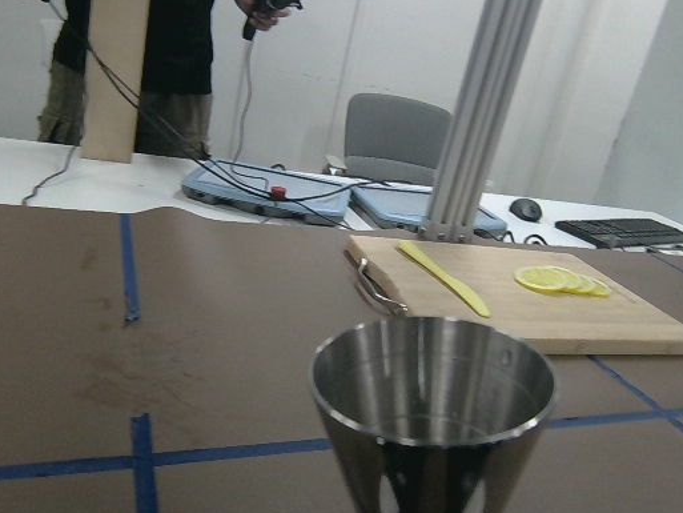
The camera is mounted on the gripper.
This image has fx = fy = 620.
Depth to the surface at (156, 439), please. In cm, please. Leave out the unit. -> 35.8
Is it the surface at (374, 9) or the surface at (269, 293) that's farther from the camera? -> surface at (374, 9)
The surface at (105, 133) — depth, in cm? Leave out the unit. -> 122.8
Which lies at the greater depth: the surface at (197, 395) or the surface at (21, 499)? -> surface at (197, 395)
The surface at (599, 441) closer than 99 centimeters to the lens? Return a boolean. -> true
